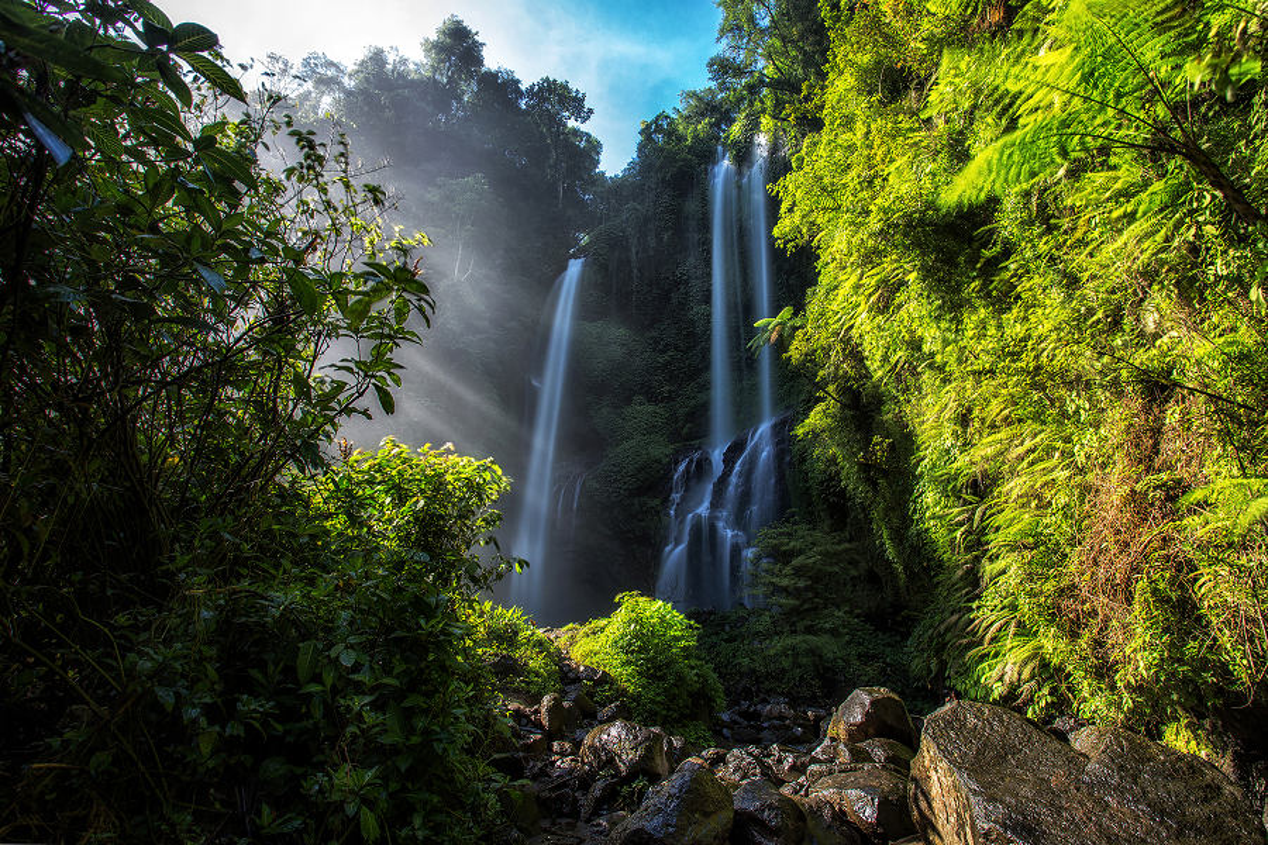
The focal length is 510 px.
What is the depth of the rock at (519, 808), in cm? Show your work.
Endpoints: (527, 782), (527, 835)
Actual span ~ 35.0 cm
Span in the image = 835 - 782 = 53 px
Distance = focal length * actual span / span in the image = 510 * 35.0 / 53 = 336.8 cm
